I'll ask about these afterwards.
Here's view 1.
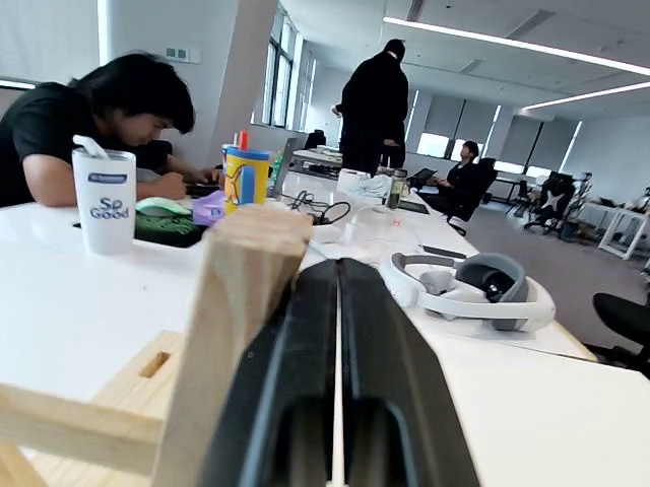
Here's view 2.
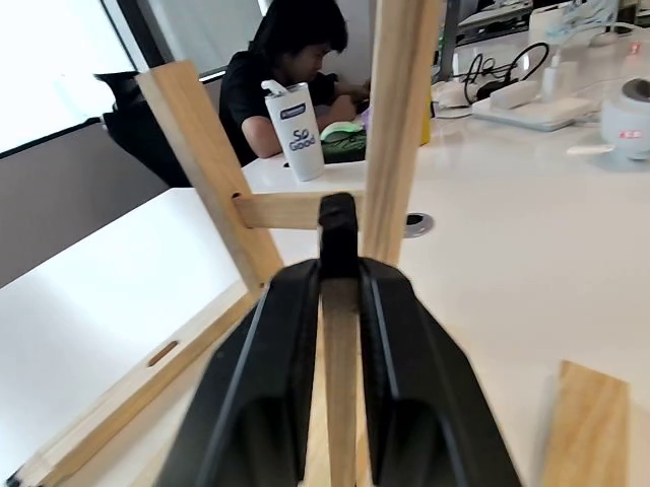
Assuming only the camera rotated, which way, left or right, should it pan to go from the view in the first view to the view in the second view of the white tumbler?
left
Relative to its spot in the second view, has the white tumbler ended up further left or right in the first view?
left
